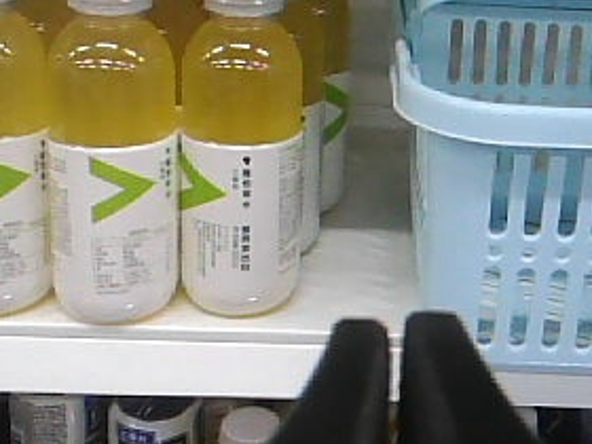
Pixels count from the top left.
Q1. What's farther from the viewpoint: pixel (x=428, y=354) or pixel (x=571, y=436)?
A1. pixel (x=571, y=436)

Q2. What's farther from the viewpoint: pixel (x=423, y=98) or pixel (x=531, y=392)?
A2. pixel (x=531, y=392)

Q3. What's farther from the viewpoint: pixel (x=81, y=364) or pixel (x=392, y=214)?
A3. pixel (x=392, y=214)

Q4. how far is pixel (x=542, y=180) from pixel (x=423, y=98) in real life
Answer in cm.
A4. 6

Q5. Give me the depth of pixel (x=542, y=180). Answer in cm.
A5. 45

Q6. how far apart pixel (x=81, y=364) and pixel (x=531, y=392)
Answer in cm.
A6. 22

